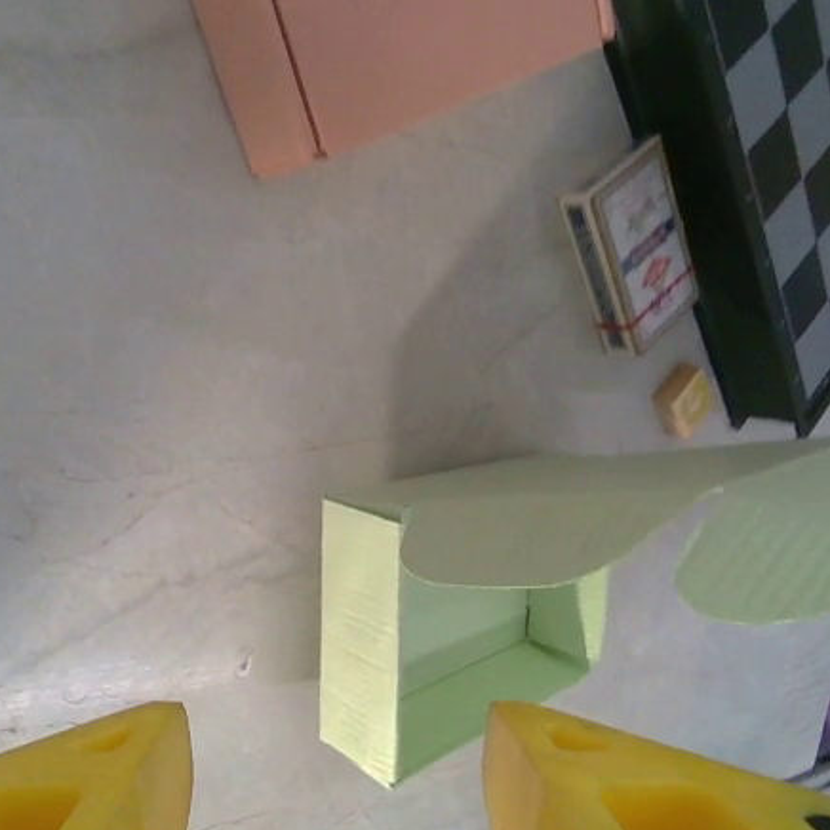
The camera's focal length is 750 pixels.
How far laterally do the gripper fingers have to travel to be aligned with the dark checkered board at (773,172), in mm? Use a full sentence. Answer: The left/right displacement of the dark checkered board at (773,172) relative to the tool tip is 222 mm to the right.
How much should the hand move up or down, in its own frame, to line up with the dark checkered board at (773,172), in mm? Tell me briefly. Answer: Go 39 mm up.
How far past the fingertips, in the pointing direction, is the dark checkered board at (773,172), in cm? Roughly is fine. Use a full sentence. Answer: The forward offset of the dark checkered board at (773,172) from the gripper's fingertips along the approach axis is 33 cm.
